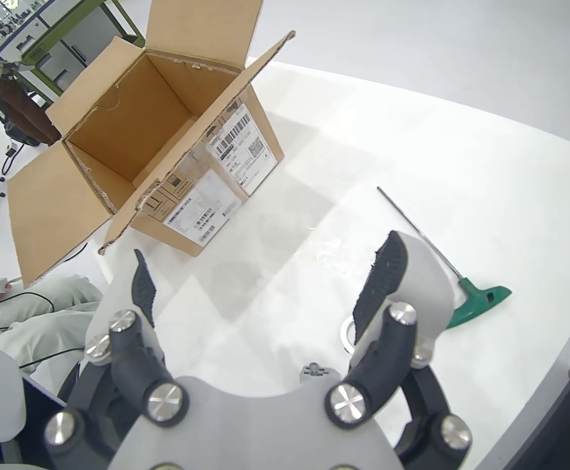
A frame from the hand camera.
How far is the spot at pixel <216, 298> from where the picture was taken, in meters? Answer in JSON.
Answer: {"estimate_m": 0.361}
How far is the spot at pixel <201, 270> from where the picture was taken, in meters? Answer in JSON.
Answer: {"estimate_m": 0.389}
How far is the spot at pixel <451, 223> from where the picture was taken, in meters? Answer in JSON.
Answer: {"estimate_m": 0.298}
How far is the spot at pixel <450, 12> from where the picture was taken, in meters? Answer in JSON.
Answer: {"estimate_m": 1.380}
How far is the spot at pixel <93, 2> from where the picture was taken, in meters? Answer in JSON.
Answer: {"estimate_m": 1.198}
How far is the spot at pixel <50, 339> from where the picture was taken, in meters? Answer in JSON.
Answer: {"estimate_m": 0.582}
